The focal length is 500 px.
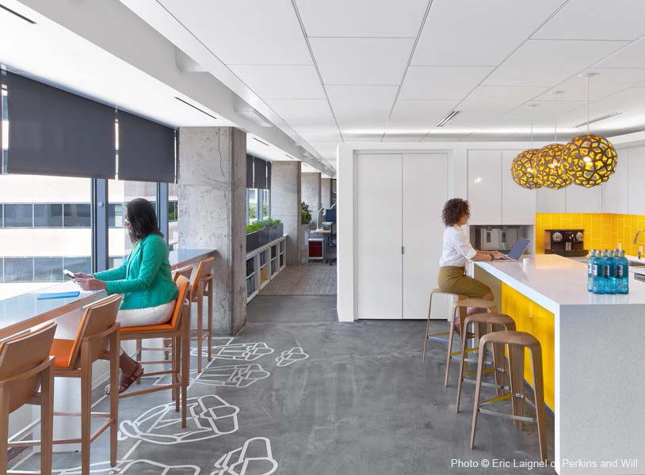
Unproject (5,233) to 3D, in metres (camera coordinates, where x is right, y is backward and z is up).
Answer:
(-2.38, -3.76, 0.03)

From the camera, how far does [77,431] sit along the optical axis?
10.5ft

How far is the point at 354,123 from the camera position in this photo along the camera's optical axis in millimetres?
6270

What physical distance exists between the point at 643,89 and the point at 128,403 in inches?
202

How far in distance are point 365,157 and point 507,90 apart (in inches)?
94.8

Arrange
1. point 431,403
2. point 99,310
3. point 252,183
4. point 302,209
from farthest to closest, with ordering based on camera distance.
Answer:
1. point 302,209
2. point 252,183
3. point 431,403
4. point 99,310

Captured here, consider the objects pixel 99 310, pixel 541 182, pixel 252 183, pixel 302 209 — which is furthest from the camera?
pixel 302 209

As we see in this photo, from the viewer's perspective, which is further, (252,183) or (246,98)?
(252,183)

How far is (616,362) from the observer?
9.16 feet

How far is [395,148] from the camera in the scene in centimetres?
640

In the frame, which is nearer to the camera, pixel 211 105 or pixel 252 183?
pixel 211 105

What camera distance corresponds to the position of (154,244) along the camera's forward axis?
11.6 feet

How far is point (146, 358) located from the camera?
179 inches

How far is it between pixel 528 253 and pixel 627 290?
148 inches

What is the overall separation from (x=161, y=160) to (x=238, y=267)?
158cm

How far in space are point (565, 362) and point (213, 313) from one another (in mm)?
4246

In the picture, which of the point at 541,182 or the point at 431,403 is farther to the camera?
the point at 541,182

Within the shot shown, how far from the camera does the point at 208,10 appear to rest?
2623 mm

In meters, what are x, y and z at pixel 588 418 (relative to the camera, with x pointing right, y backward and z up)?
(1.48, -2.79, -1.01)

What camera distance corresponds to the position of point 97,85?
3838 millimetres

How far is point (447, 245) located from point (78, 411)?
11.0ft

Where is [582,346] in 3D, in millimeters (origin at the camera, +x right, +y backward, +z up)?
(1435, -2770, -603)

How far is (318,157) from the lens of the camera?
12.3 metres
